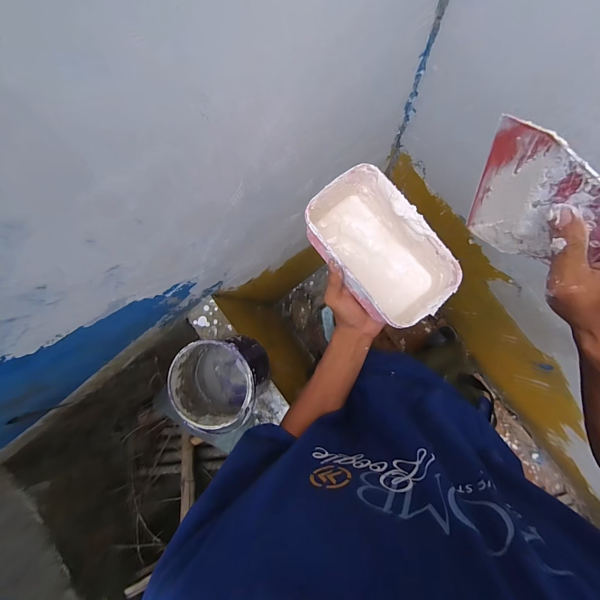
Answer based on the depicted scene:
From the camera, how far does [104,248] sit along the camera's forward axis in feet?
1.30

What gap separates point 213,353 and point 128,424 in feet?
3.18

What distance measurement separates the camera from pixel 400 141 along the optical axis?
728 mm

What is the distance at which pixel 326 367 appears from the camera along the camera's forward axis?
0.42m

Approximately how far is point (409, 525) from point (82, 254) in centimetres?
46.6

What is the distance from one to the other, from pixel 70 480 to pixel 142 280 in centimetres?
97.8

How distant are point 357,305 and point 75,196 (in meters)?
0.35

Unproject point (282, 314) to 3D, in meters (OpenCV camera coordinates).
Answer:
(-0.092, 0.075, 1.508)

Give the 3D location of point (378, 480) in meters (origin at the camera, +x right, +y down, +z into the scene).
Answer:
(0.074, 0.171, 0.279)

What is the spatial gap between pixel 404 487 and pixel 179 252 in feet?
1.58

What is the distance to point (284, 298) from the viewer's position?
4.924ft

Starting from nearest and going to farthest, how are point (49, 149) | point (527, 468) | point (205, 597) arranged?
point (205, 597) → point (49, 149) → point (527, 468)

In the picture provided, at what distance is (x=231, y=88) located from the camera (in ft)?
1.24

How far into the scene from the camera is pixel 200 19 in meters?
0.32

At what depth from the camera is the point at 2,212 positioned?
27.7cm

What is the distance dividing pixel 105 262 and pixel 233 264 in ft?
1.13

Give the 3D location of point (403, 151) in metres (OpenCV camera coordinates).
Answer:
(0.264, -0.377, 0.749)

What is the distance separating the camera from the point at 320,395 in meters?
0.42

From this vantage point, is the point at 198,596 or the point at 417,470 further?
the point at 417,470

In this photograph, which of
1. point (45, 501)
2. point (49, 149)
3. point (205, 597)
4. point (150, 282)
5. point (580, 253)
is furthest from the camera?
point (45, 501)

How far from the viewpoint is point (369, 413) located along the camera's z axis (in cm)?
41.4

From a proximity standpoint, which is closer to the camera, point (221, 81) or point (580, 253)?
point (580, 253)

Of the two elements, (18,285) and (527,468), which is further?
(527,468)
